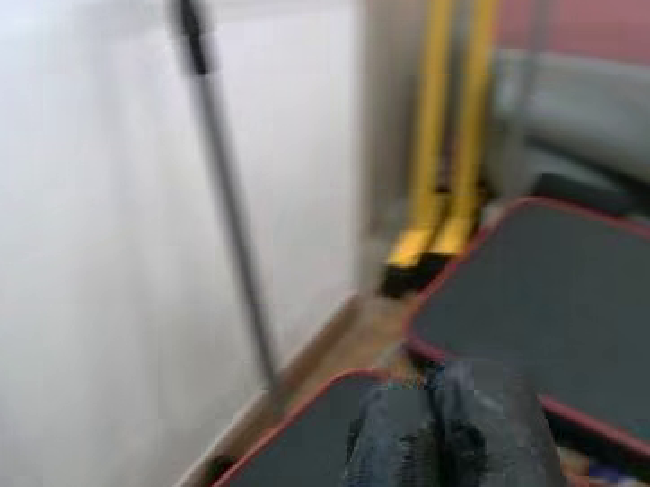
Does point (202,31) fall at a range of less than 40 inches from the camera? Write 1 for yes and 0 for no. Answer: 1
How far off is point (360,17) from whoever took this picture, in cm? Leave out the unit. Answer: 107.7
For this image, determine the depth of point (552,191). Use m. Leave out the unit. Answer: 0.870
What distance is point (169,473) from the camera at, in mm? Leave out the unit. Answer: 983
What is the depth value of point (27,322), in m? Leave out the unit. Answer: 0.698
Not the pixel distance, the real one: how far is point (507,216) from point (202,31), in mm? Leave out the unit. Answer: 399
